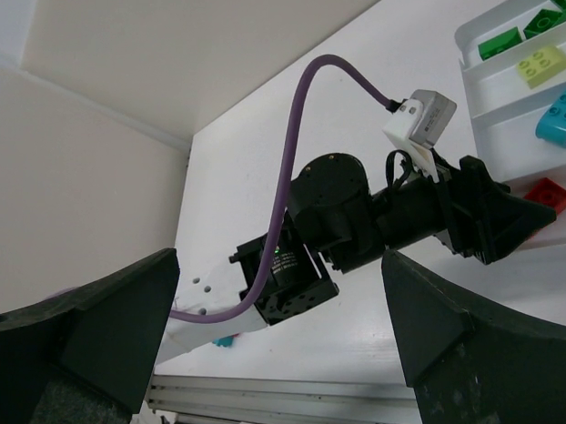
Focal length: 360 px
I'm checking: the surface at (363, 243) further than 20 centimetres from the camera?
yes

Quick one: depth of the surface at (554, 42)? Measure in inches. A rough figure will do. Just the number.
17

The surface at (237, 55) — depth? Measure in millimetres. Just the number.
856

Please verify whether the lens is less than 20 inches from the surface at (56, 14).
no

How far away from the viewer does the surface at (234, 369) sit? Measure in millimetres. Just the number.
664

